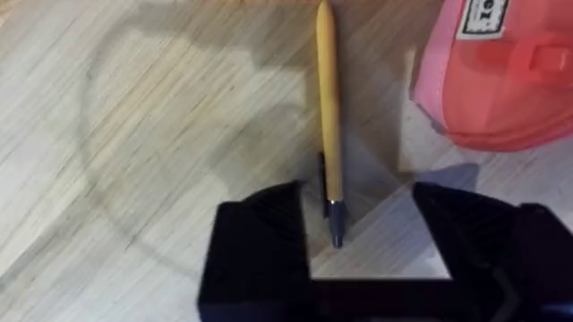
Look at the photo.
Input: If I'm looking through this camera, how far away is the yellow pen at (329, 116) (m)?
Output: 0.189 metres
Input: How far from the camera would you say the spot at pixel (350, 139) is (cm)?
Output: 20.1 centimetres
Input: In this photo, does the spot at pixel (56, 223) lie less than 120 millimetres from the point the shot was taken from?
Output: no
